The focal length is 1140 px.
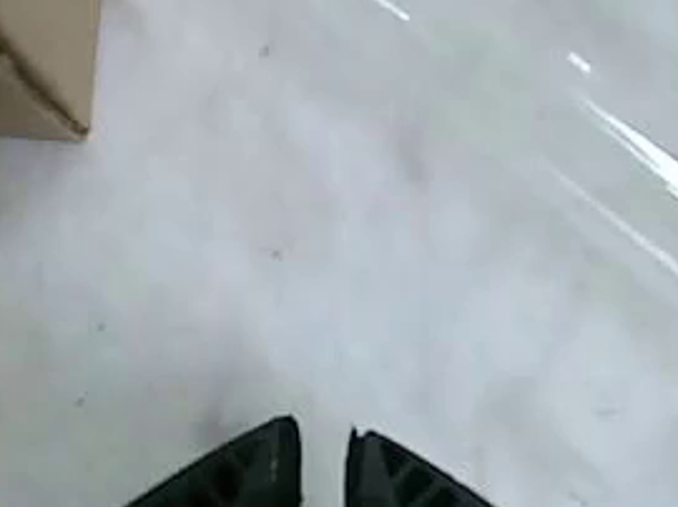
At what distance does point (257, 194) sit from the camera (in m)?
0.160

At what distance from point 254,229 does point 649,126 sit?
0.057 m

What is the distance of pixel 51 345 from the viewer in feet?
0.511

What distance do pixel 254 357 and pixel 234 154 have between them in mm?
29

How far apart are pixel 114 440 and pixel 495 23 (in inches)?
3.06

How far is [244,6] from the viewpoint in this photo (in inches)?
6.46

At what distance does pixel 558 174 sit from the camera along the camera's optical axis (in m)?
0.161

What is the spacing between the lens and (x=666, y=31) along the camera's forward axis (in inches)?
6.30

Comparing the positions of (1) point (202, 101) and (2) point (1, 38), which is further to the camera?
(1) point (202, 101)

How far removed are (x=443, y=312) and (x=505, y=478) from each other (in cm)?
2.4

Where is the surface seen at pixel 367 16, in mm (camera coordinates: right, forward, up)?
(4, 160, 33)

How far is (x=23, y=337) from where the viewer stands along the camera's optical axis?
0.155 m

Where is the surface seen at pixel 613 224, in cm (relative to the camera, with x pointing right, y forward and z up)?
(3.8, 16.0, 0.4)

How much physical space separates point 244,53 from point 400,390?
0.052 meters

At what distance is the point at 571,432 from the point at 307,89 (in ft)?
0.198

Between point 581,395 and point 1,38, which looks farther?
point 581,395

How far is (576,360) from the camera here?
0.157 metres

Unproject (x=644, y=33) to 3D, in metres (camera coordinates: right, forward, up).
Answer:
(0.042, 0.160, 0.030)

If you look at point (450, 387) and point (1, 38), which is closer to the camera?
point (1, 38)

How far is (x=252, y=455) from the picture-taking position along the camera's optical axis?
5.00 inches

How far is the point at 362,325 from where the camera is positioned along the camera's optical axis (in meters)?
0.157
